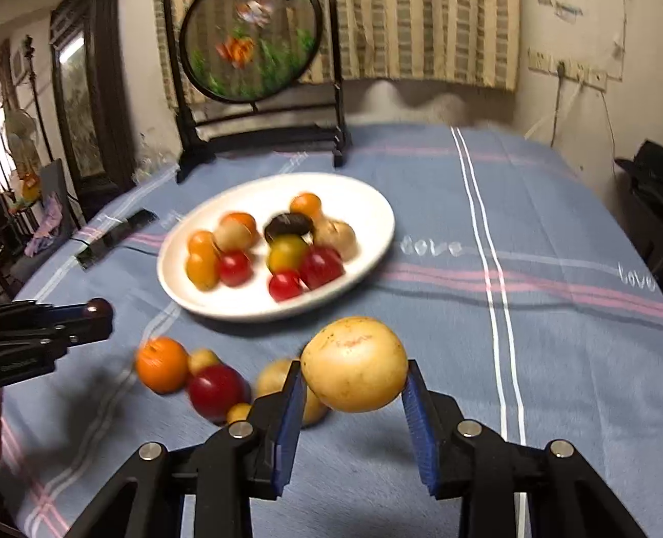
Input: Say the depth of the spot at 107,331. Measure in cm.
Output: around 19.8 centimeters
Input: From the camera, how far is the plate at 371,212? Measure in cm.
Output: around 34.3 centimeters
Input: Which is closer to the camera if you compare the yellow fruit at 354,364 and the spot at 237,268?
Output: the yellow fruit at 354,364
Input: the spot at 352,291 or the spot at 494,423 nearer to camera
Output: the spot at 494,423
Input: Find the real distance, not the image one, between the plate at 371,212 and the spot at 107,331. Measure in cm.
Output: around 28.5 centimeters
